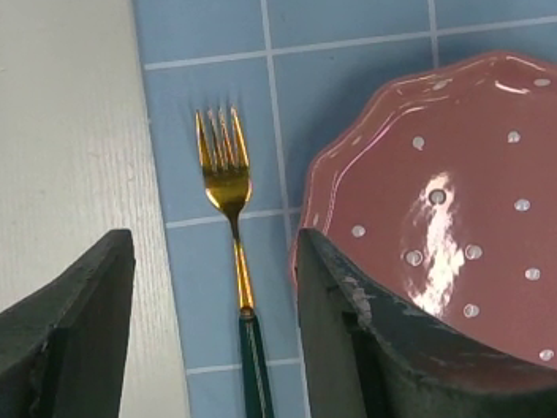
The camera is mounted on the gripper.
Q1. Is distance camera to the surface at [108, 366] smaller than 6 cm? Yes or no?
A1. no

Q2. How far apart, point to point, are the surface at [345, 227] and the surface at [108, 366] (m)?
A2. 0.214

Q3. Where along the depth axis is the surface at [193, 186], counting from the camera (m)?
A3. 0.318

